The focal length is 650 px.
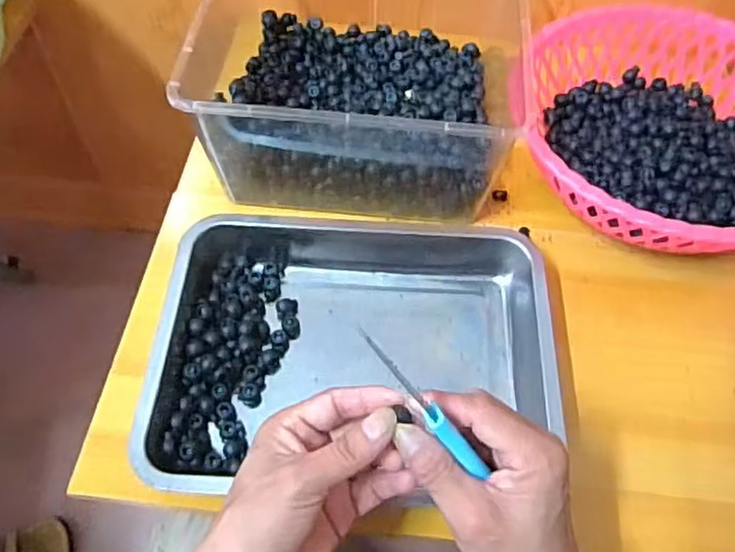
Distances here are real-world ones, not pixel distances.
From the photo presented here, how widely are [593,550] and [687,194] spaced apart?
1.042 ft

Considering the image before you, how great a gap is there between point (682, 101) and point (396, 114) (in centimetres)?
30.3

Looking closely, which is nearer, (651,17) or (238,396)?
(238,396)

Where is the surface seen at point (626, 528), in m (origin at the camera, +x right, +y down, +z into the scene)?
(0.193, 0.188, 0.483)

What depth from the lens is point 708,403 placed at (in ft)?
1.762

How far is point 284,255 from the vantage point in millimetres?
609

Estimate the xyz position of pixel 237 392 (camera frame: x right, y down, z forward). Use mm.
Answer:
(-106, 94, 527)

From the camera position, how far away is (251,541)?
0.333m

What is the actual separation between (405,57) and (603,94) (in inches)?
8.48

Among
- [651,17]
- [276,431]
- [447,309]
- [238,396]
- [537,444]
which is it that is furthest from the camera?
[651,17]

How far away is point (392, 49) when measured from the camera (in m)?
0.723

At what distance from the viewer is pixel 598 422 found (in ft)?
1.726

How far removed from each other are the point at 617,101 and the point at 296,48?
35.7cm

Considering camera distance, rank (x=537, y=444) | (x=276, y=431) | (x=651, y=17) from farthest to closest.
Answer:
1. (x=651, y=17)
2. (x=276, y=431)
3. (x=537, y=444)

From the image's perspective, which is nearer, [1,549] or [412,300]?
[412,300]

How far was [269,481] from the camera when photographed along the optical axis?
352 millimetres

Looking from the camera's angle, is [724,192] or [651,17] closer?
[724,192]

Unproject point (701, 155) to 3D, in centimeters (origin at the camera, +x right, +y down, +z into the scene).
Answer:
(31.3, -11.3, 60.9)

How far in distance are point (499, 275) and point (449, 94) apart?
0.210m

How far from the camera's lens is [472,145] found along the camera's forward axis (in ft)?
2.009

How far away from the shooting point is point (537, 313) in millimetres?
537

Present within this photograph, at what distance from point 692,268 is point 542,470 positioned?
1.182 feet

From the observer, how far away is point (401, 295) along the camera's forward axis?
1.937 ft
